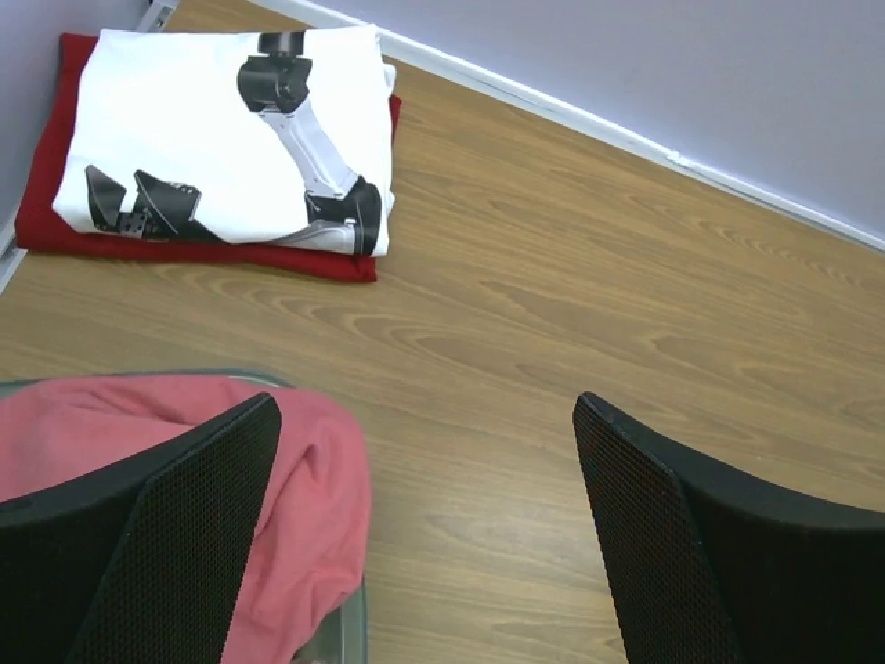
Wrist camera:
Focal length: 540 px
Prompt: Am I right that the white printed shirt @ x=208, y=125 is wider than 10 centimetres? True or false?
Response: True

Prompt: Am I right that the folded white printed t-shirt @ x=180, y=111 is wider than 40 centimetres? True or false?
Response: False

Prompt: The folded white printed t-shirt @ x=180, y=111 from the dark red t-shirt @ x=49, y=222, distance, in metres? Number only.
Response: 0.130

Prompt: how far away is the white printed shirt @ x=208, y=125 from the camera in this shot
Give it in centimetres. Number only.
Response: 43.1

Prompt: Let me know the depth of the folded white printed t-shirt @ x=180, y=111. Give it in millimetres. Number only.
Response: 429

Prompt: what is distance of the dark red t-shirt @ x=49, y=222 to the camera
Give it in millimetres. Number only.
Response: 395

